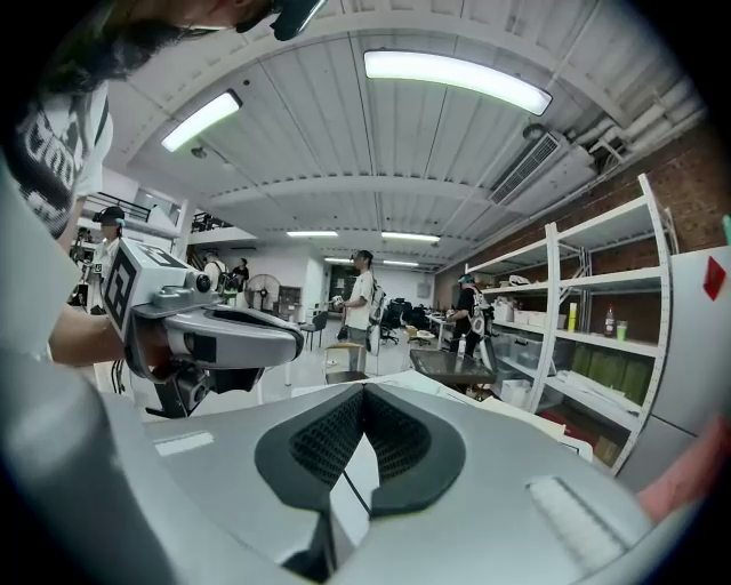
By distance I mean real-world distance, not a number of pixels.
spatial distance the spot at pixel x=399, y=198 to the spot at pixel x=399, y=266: 268 cm
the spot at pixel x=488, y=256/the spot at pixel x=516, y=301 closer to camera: the spot at pixel x=516, y=301
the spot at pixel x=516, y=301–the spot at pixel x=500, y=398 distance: 127 cm
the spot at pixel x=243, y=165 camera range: 188 cm
